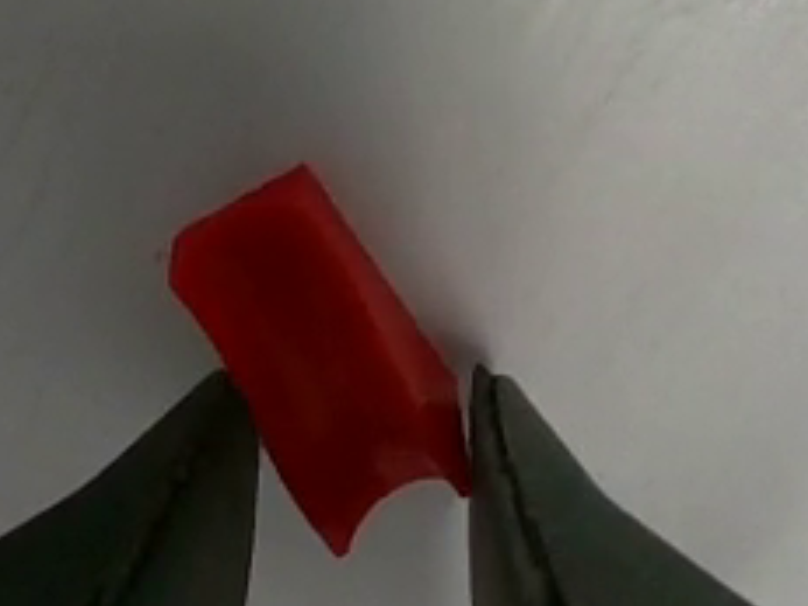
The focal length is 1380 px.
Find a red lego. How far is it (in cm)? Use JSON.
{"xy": [316, 348], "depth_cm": 13.2}
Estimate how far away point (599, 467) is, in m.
0.16
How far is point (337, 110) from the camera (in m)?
0.13
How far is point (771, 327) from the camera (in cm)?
15.0
